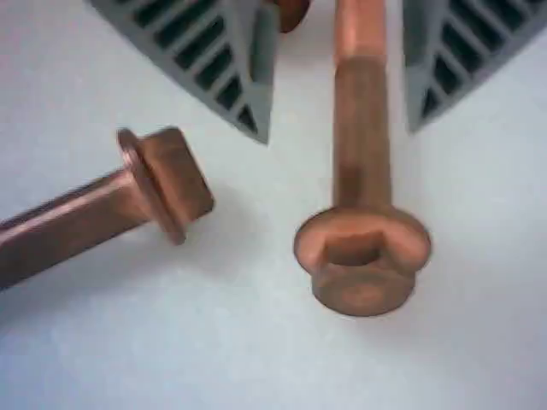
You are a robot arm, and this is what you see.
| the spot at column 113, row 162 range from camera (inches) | 6 |
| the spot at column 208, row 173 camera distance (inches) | 7 |
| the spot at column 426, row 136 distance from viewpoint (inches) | 7 |
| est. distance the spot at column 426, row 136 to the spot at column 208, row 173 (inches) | 4 |
